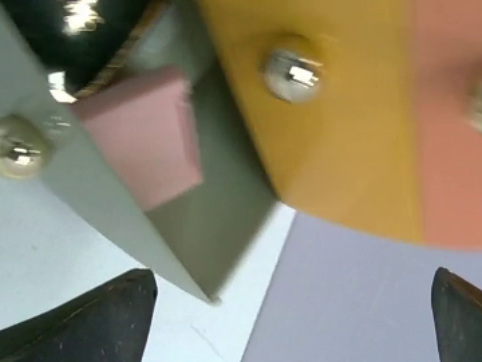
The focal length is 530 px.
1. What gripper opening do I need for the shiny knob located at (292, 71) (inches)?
About 0.8 in.
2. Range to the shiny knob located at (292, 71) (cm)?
About 18.0 cm.
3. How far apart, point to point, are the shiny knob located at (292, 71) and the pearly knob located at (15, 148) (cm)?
About 10.0 cm.
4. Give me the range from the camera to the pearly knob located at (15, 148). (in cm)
About 18.1 cm.
